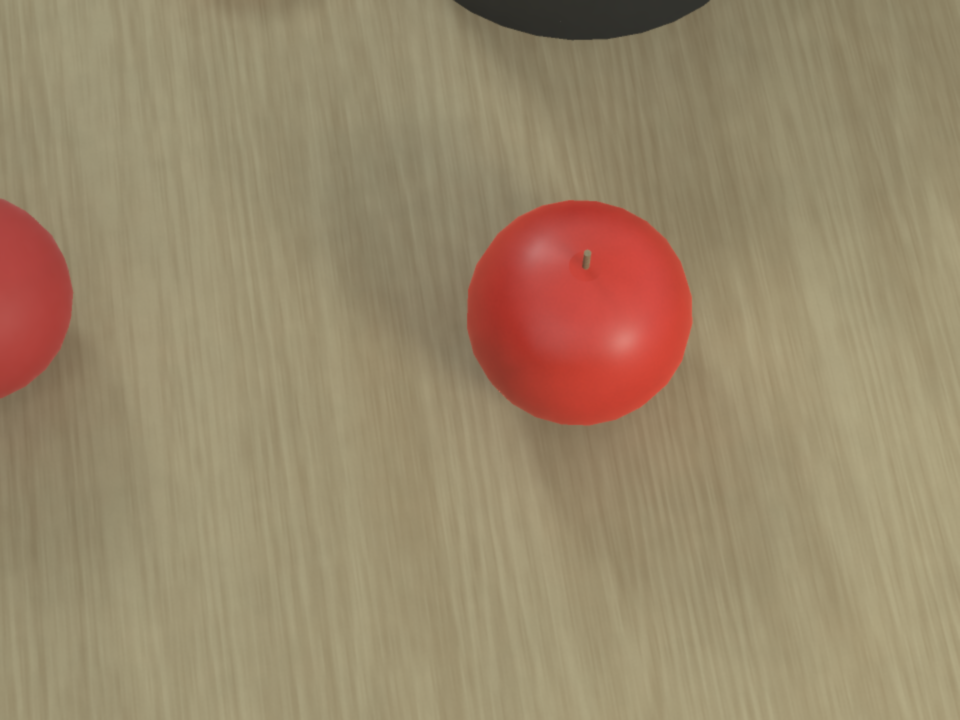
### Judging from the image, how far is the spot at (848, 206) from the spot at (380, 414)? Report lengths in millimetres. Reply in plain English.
Straight-line distance, the spot at (848, 206) to the spot at (380, 414): 201 mm.

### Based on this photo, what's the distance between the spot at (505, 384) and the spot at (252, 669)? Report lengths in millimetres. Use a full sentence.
Measured point to point, the spot at (505, 384) and the spot at (252, 669) are 134 mm apart.

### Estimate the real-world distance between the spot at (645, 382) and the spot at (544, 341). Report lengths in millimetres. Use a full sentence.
The estimated distance from the spot at (544, 341) to the spot at (645, 382) is 40 mm.

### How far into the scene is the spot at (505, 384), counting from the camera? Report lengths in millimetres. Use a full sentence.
The depth of the spot at (505, 384) is 735 mm.

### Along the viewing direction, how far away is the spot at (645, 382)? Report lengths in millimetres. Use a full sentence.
Along the camera's viewing axis, the spot at (645, 382) is 729 mm out.

